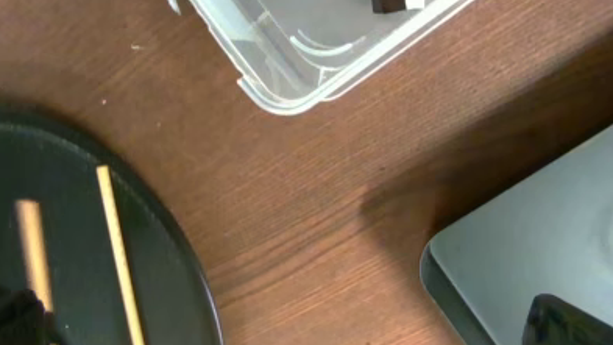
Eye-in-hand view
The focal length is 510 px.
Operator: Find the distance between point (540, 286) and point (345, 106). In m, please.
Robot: 0.161 m
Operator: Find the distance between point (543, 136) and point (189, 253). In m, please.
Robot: 0.237 m
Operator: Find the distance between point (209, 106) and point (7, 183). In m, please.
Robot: 0.168 m
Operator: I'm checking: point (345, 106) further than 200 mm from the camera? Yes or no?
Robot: yes
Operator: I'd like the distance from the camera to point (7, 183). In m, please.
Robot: 0.364 m
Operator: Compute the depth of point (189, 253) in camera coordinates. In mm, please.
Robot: 347 mm
